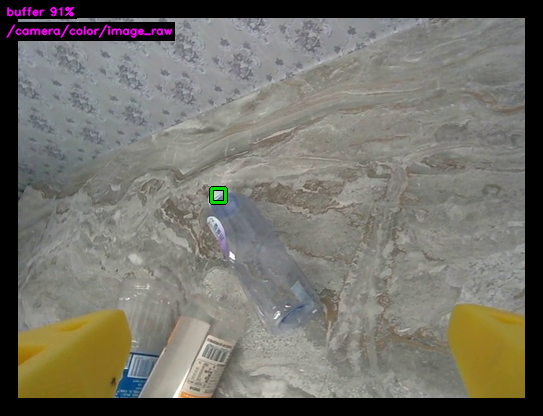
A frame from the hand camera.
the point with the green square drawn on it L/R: left
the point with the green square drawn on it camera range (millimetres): 378
